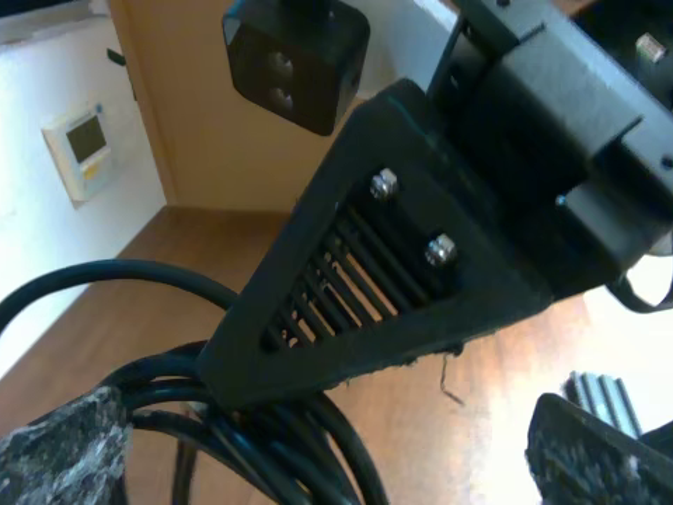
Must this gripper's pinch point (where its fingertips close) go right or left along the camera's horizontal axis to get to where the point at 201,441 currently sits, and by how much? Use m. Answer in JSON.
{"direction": "left", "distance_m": 0.034}

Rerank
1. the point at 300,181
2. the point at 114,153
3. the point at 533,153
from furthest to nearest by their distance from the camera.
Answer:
the point at 300,181 → the point at 114,153 → the point at 533,153

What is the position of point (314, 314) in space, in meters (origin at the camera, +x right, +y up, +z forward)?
(-0.005, -0.015, 0.111)

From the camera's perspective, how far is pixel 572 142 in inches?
3.50

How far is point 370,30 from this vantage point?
146mm

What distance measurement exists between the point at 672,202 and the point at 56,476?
118 millimetres

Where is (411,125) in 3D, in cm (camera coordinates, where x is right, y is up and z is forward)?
(1.8, 3.1, 11.0)

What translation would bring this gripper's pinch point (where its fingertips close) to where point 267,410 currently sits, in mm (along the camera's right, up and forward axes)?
(-17, -6, 20)

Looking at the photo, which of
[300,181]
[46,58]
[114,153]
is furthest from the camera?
[300,181]

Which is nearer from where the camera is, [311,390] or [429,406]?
[311,390]

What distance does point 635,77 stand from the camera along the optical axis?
121mm

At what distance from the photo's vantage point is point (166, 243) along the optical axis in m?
0.872

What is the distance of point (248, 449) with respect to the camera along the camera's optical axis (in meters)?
0.116

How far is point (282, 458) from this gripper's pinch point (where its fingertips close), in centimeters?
3.2

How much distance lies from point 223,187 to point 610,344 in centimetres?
74.2

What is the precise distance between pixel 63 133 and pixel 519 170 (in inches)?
29.73

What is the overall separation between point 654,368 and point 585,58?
0.650 meters

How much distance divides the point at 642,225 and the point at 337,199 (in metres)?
0.065

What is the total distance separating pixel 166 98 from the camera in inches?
34.03

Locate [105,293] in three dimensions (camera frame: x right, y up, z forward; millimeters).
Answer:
(-385, -69, 756)

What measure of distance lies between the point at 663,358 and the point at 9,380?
0.889 metres

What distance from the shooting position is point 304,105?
160 mm

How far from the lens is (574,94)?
0.091 m

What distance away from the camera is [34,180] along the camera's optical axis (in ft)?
2.124

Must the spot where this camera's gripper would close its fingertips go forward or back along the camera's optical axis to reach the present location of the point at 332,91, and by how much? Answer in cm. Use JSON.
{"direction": "forward", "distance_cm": 5.2}

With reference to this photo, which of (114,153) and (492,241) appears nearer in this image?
(492,241)

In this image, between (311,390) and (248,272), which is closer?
(311,390)
